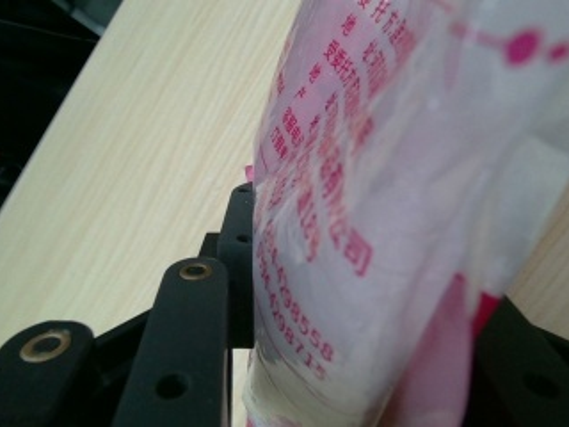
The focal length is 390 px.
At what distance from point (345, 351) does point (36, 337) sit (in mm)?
49

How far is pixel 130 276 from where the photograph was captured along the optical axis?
248mm

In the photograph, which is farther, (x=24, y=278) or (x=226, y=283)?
(x=24, y=278)

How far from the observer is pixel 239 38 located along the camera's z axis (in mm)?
260

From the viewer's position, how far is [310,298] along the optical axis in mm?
63

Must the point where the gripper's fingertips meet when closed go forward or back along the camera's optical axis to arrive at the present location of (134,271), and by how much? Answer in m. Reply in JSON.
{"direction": "forward", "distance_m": 0.135}

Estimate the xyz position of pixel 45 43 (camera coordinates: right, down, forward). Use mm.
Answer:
(-878, -624, 1398)

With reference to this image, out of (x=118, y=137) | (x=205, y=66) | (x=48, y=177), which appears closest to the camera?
(x=205, y=66)

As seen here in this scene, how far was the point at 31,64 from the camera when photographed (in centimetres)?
142.8

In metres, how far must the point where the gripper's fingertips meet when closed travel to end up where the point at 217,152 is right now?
0.138

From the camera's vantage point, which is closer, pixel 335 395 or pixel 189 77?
pixel 335 395

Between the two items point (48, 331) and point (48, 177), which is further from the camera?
point (48, 177)

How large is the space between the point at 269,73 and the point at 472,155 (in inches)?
7.88

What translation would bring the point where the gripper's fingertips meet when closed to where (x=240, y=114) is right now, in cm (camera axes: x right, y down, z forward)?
(-3.5, -6.2, 12.1)

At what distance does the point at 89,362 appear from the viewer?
5.8cm

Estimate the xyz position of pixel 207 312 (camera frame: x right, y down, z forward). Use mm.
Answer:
(-13, 17, 65)

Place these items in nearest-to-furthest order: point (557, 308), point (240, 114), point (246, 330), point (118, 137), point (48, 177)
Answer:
1. point (246, 330)
2. point (557, 308)
3. point (240, 114)
4. point (118, 137)
5. point (48, 177)

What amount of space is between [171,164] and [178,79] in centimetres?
7.4

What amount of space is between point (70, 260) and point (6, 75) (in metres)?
1.389

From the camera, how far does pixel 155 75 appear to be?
314 mm

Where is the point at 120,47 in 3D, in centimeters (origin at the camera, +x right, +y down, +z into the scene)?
(-16.2, -16.4, 37.7)

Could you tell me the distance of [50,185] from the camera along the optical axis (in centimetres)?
37.1

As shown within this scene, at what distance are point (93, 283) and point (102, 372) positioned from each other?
23.6 cm

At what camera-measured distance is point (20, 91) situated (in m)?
1.379

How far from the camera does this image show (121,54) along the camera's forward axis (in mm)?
368

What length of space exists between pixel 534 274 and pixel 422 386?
8.8 cm

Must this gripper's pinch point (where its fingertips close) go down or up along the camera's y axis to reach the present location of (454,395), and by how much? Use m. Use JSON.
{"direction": "down", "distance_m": 0.024}
